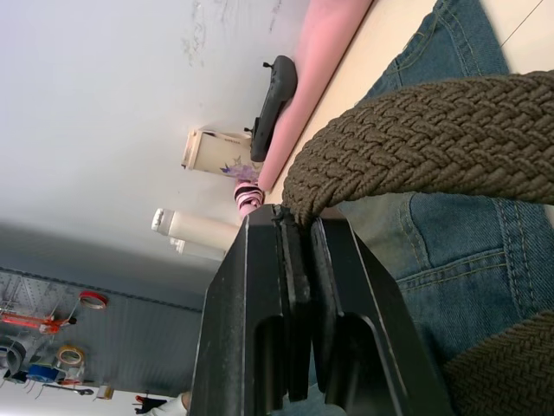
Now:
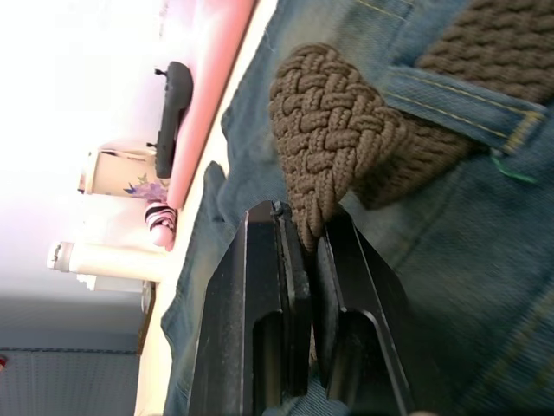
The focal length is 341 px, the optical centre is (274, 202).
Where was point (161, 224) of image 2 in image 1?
[250, 203]
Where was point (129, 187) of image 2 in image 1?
[224, 167]
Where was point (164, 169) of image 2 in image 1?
[258, 153]
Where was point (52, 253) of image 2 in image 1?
[156, 218]
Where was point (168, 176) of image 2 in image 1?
[261, 160]
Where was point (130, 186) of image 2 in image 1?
[225, 166]
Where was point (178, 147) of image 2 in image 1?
[275, 135]
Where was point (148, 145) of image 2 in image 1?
[245, 129]
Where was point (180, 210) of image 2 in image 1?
[268, 192]
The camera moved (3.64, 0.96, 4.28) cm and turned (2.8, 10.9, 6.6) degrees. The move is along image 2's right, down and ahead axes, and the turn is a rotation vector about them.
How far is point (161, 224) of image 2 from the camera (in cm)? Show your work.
Same point in image 1: (250, 203)
Lens distortion: small
With the camera's turn undone = (250, 203) rotated by (-2.8, -10.9, -6.6) degrees = (184, 227)
Parallax in x = 184 - 161 = 23 px
Pixels from centre = 184 - 274 = -90 px
Depth = (focal length * move right - pixels from centre * move ahead) / parallax = (341 * 3.64 - (-90) * 4.28) / 23 = (1241.24 - (-385.2)) / 23 = 1626.44 / 23 = 70.7 cm
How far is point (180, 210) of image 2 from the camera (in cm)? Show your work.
Same point in image 1: (268, 192)
Lens distortion: small
With the camera's turn undone = (268, 192) rotated by (-2.8, -10.9, -6.6) degrees = (202, 213)
Parallax in x = 202 - 180 = 22 px
Pixels from centre = 202 - 274 = -72 px
Depth = (focal length * move right - pixels from centre * move ahead) / parallax = (341 * 3.64 - (-72) * 4.28) / 22 = (1241.24 - (-308.16)) / 22 = 1549.4 / 22 = 70.4 cm
